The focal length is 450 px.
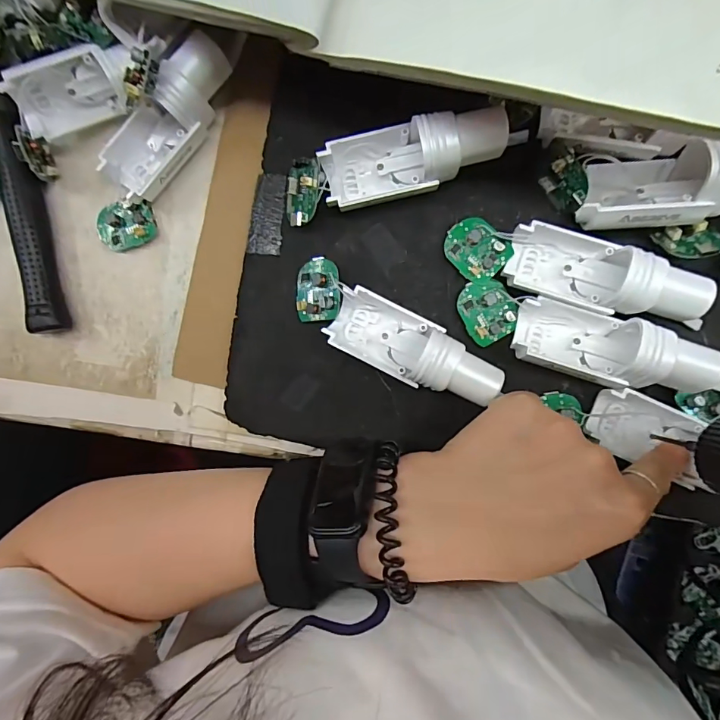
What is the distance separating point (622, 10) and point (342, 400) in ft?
0.666

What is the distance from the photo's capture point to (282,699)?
140 mm

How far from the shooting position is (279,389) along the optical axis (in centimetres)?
25.9

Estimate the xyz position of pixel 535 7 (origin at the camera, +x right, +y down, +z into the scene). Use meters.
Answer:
(0.063, -0.127, 0.161)

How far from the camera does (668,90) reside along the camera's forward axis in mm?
159

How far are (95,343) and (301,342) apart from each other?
0.428 ft

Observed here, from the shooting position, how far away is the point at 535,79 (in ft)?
0.553

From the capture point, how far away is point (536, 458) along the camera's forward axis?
0.613ft

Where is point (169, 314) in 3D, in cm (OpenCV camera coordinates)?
(-11.5, -2.7, 27.1)

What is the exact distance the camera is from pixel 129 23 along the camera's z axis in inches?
9.15

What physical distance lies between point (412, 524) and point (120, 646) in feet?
0.486

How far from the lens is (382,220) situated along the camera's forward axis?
0.831ft

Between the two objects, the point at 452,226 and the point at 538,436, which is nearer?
the point at 538,436

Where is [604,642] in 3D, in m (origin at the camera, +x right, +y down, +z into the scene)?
(0.120, 0.139, 0.220)

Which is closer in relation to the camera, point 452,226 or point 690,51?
point 690,51

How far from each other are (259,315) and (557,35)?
18.7 cm

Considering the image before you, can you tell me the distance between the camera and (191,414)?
0.273 m

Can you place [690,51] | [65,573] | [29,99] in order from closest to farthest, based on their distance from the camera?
[690,51], [65,573], [29,99]

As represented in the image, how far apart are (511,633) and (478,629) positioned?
0.050 ft

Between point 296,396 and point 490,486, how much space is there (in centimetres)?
12.0

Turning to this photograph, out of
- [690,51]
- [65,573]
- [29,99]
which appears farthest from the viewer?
[29,99]

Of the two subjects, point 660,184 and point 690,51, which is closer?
point 690,51

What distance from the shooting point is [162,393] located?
0.273m
